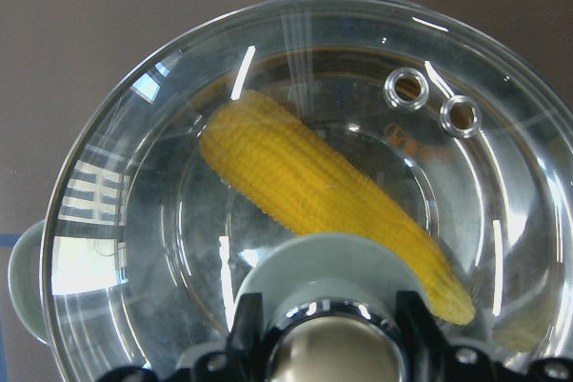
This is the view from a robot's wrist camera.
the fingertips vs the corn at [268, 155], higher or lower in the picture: Lower
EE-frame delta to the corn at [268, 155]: Left by 2.6 centimetres / up by 5.2 centimetres / forward by 6.8 centimetres
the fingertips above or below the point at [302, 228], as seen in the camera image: Below
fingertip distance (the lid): 11.6 centimetres
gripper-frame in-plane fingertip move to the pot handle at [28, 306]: Left by 14.6 centimetres / down by 2.3 centimetres
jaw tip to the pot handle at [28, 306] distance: 15.9 centimetres
